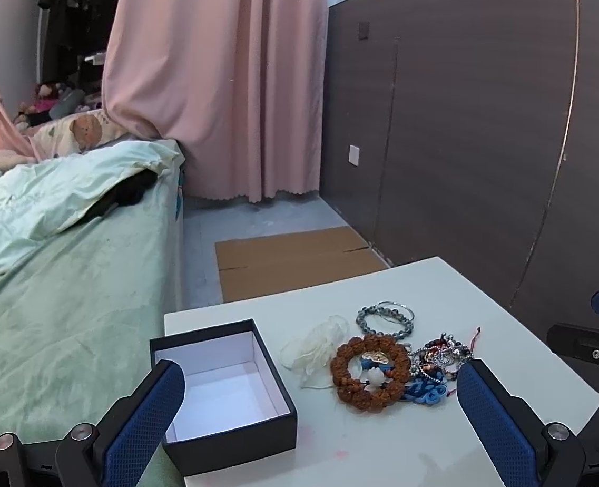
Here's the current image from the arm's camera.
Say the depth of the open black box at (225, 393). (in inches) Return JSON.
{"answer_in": 11.1}
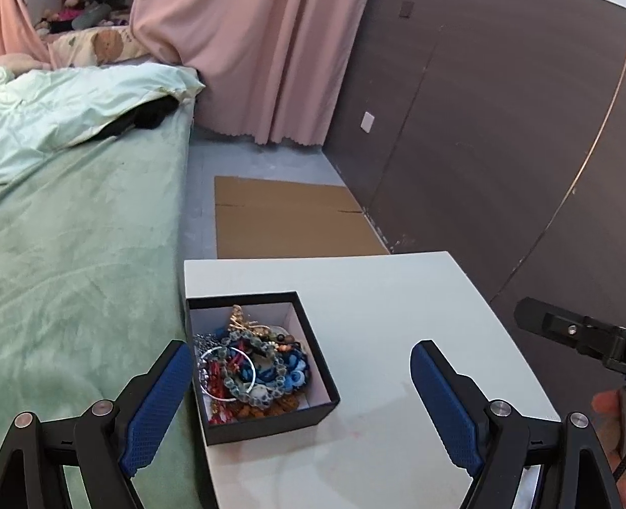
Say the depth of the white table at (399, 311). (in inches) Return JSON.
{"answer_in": 15.3}
